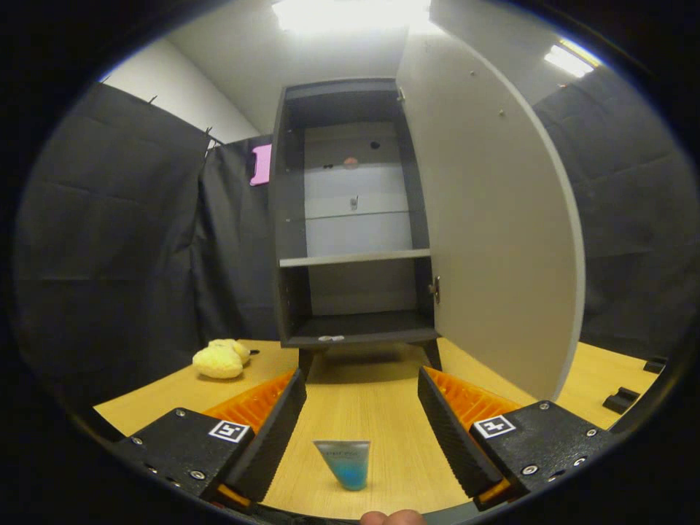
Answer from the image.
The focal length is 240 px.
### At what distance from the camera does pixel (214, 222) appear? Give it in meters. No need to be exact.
0.97 m

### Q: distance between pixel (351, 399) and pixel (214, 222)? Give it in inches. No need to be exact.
39 in

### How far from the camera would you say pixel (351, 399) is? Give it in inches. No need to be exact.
15 in

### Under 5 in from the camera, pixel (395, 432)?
No

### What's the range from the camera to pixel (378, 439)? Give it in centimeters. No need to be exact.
25 cm

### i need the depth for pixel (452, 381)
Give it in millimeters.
111 mm

